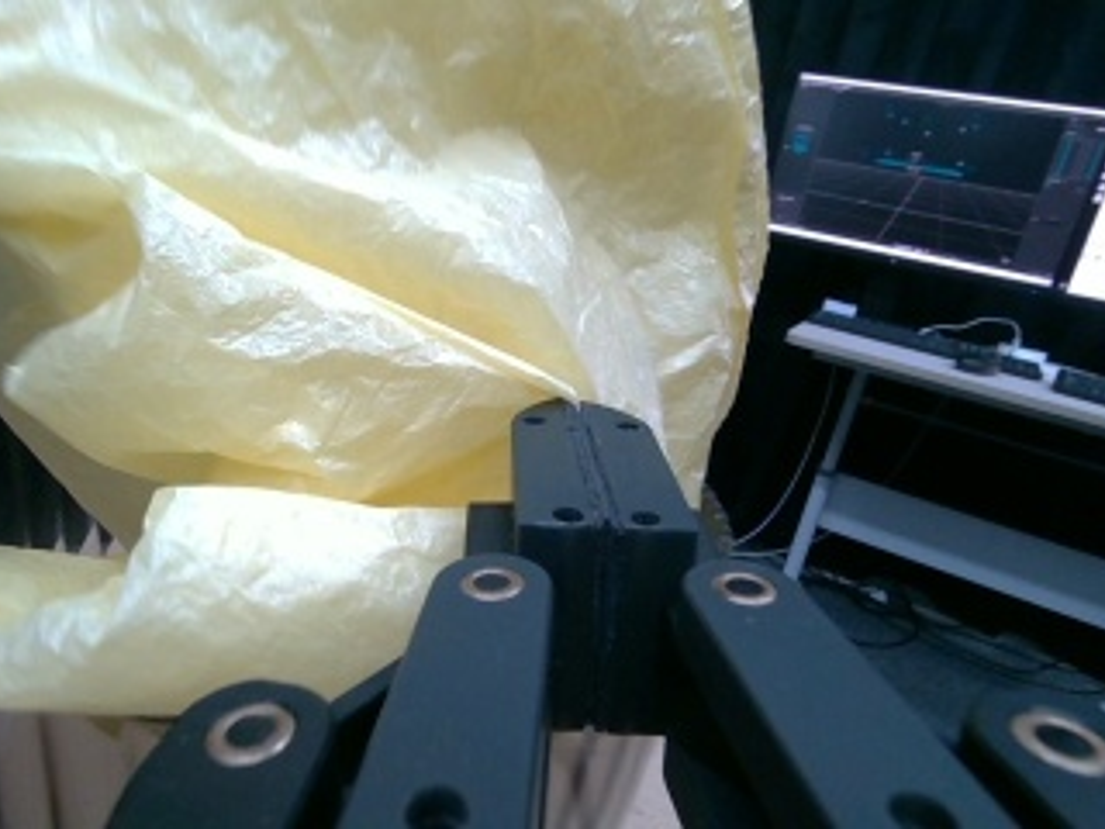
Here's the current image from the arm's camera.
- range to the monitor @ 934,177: 155.3 cm
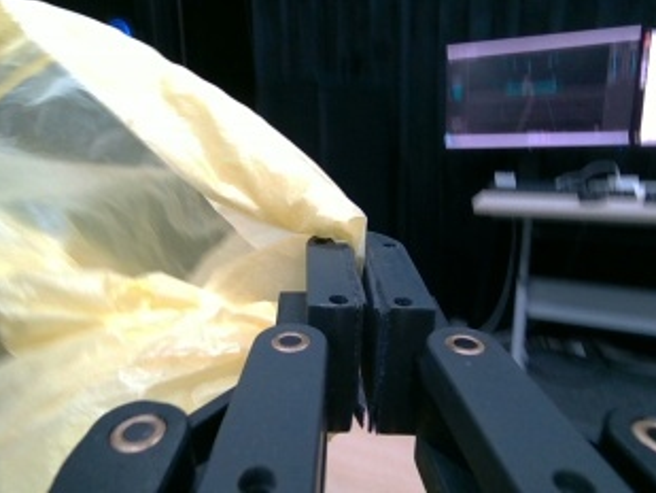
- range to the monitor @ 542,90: 157.1 cm
